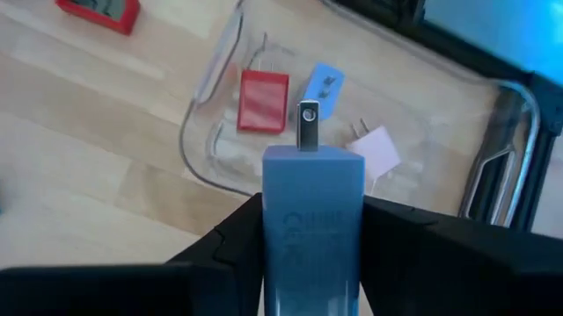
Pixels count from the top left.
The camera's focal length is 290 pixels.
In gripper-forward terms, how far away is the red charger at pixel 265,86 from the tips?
I'd say 0.179 m.

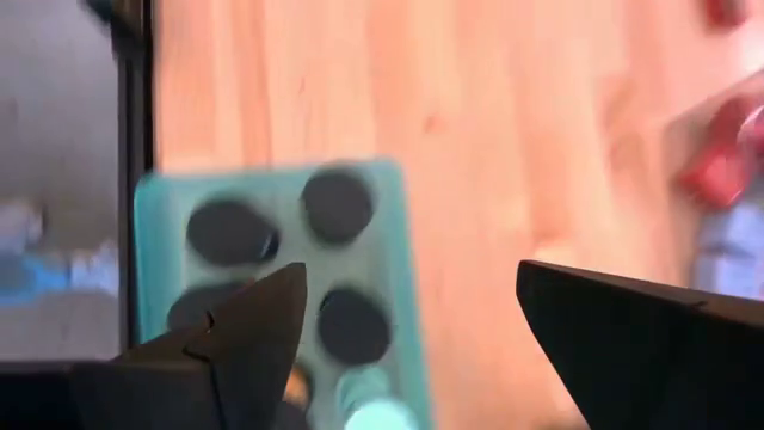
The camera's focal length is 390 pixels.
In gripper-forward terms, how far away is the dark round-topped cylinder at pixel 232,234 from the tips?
I'd say 0.113 m.

